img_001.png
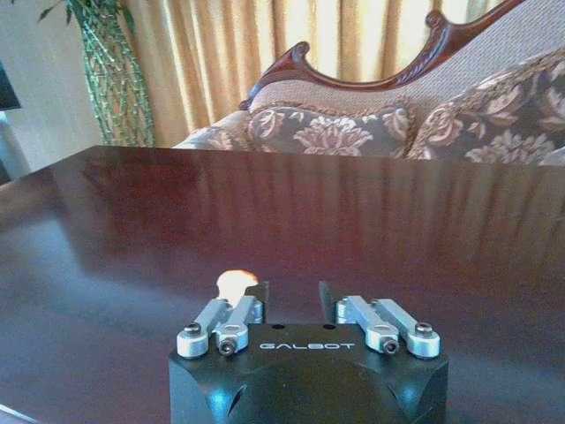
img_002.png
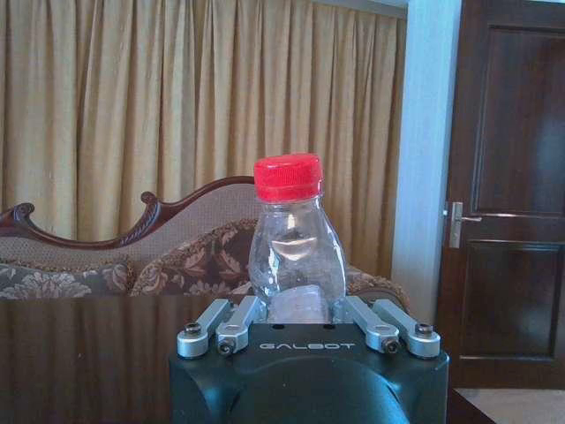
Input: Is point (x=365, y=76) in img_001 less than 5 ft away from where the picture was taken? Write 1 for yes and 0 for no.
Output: 0
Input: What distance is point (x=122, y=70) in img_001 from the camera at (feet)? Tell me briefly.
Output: 5.9 ft or so.
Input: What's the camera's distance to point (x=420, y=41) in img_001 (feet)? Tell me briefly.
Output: It's about 6.0 ft away.
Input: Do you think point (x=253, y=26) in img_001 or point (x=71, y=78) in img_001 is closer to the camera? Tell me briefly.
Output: Looks like point (x=253, y=26) in img_001.
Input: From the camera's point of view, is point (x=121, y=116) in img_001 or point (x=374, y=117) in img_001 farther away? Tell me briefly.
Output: Point (x=121, y=116) in img_001.
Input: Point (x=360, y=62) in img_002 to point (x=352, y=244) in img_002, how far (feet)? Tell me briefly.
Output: approx 4.5 ft
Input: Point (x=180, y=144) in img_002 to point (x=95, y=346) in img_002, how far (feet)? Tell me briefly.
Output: Around 6.4 ft.
